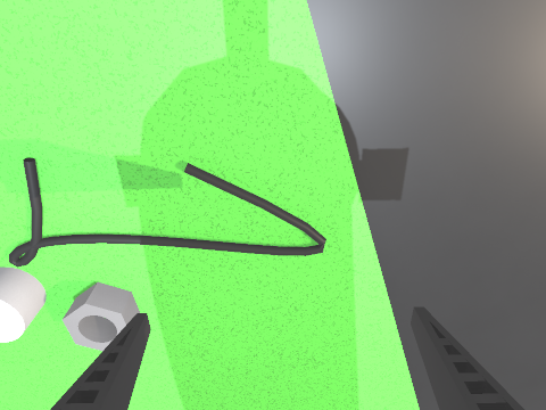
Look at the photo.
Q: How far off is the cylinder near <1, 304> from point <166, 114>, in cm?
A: roughly 12.7 centimetres
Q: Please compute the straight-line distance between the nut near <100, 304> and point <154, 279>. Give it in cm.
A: roughly 2.9 centimetres
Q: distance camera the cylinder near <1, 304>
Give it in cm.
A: roughly 19.5 centimetres
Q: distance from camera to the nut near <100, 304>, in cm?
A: roughly 20.4 centimetres
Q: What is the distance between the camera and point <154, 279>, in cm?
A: roughly 21.5 centimetres
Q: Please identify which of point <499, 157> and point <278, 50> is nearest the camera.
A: point <278, 50>
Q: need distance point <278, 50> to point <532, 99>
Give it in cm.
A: roughly 11.2 centimetres
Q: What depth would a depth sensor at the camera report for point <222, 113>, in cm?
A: roughly 16.9 centimetres
